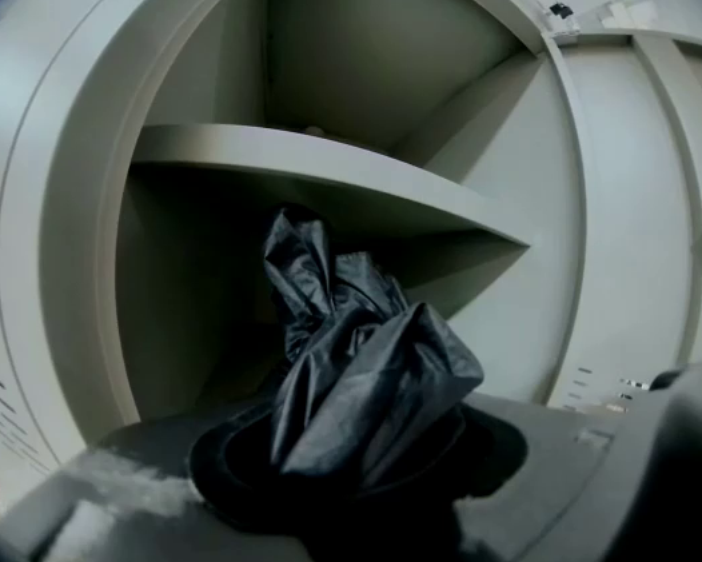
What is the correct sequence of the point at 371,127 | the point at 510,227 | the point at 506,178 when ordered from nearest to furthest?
the point at 510,227
the point at 506,178
the point at 371,127

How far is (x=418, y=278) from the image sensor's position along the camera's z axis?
31.7cm

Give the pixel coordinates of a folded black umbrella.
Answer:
[363, 370]

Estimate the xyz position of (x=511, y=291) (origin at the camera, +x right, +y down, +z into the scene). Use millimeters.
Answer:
(160, 11, 169)

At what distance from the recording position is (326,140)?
0.09 metres

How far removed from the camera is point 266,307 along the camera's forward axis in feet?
1.32

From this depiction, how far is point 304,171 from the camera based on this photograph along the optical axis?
91mm

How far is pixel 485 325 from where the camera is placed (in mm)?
196

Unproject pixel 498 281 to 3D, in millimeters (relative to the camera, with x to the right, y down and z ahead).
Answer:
(155, 0, 184)

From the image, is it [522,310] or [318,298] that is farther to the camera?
[522,310]

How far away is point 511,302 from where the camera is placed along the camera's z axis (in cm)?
16.8

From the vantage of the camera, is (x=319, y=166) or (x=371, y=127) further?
(x=371, y=127)

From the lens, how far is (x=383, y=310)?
0.10 m

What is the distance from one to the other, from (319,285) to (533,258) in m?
0.19

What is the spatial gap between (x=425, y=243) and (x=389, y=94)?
256 mm

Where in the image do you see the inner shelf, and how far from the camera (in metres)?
(322, 166), 0.092 metres

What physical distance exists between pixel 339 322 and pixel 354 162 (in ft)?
0.27

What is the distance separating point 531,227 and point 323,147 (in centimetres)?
19.6

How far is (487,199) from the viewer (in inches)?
4.99
